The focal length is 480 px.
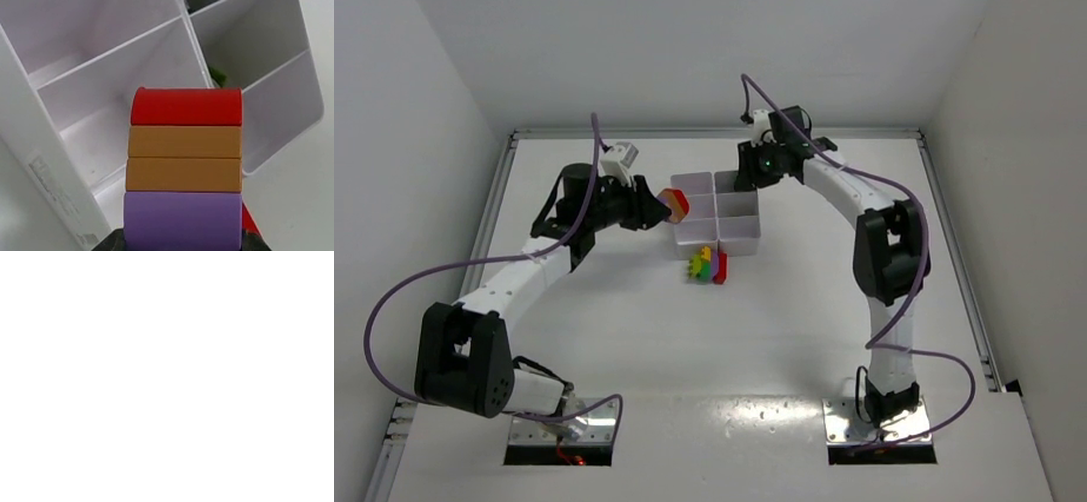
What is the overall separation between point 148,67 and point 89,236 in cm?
11.3

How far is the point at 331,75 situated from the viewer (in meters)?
0.462

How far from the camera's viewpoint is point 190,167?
12.8cm

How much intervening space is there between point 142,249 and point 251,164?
243mm

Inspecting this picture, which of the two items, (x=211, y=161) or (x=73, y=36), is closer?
(x=211, y=161)

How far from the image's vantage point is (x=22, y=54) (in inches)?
12.26

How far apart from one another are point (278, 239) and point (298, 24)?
169 mm

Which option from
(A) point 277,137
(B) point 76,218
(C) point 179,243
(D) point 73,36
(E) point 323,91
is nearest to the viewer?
(C) point 179,243

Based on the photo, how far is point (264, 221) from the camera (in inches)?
14.86

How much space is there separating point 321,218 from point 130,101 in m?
0.194

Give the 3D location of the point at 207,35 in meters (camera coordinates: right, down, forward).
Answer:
(0.030, -0.064, 0.353)

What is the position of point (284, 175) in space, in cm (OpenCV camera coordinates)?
(10.1, 4.3, 40.1)

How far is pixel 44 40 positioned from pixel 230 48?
15.0cm

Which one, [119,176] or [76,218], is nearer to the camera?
[76,218]

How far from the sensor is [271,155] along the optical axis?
0.334 metres

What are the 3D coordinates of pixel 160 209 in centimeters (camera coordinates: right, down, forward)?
(-0.2, 2.2, 12.6)

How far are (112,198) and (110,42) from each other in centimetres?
10.6

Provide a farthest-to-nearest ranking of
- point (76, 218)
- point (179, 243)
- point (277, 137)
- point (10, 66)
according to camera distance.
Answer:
1. point (277, 137)
2. point (76, 218)
3. point (10, 66)
4. point (179, 243)

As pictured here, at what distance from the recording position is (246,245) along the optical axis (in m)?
0.124

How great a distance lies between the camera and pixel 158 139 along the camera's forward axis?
0.132m

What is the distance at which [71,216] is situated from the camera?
29.0 cm

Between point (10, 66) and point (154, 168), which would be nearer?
point (154, 168)

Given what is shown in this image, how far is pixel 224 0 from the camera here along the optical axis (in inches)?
11.27
